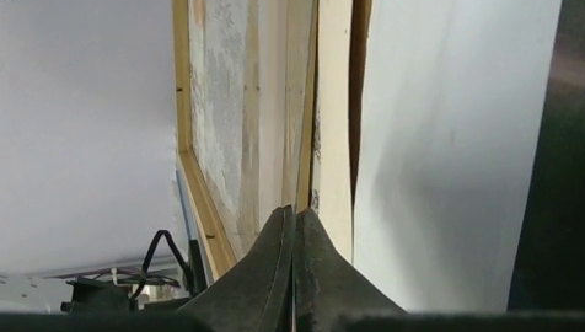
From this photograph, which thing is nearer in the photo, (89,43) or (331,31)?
(331,31)

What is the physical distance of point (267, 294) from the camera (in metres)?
0.09

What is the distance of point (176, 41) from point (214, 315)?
0.53 m

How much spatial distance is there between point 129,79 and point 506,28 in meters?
0.67

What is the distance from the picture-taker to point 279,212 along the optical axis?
0.14 m

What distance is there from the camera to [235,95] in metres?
0.35

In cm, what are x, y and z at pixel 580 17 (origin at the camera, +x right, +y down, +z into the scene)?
(4.5, -2.3, 8.1)

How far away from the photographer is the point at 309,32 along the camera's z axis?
0.666 feet

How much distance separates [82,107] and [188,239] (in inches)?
9.02

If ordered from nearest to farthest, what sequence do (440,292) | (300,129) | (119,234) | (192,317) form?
(192,317) → (440,292) → (300,129) → (119,234)

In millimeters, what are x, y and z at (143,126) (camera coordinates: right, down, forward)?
(-214, -58, 765)

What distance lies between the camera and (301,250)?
0.11m

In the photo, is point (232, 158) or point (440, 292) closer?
point (440, 292)

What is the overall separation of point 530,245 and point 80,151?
751mm

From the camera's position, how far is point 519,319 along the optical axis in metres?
0.03

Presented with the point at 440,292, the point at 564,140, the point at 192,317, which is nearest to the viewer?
the point at 192,317

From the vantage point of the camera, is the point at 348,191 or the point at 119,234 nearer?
the point at 348,191

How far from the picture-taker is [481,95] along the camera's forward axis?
0.351ft

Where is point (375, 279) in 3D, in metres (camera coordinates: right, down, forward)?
(0.025, 0.035, 0.163)

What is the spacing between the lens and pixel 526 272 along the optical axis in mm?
98

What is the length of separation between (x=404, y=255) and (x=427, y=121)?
3.8cm

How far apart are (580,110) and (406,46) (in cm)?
5.8

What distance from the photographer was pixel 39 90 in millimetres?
685
